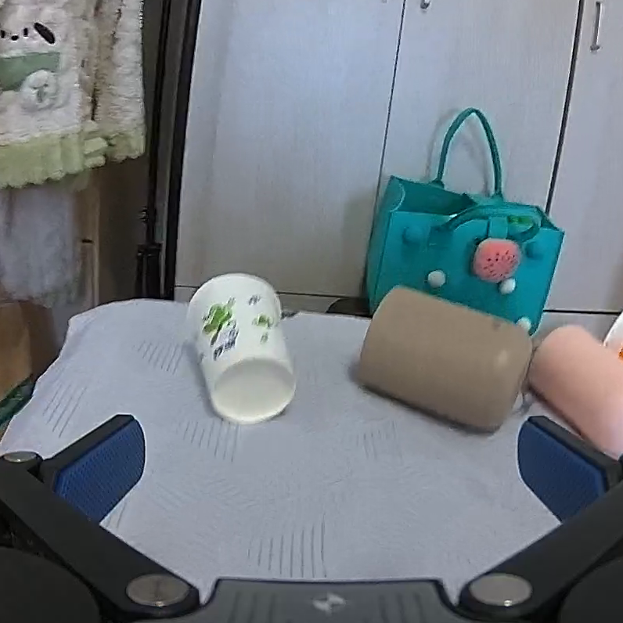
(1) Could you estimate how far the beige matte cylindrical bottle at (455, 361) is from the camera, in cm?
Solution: About 37 cm.
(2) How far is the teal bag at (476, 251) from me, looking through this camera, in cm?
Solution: The depth is 85 cm.
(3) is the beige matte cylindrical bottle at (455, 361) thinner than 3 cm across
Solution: nope
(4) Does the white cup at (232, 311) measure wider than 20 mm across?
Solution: yep
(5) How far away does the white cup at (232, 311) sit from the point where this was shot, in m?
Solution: Maybe 0.36 m.
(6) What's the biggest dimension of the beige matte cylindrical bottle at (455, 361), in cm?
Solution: My estimate is 11 cm.
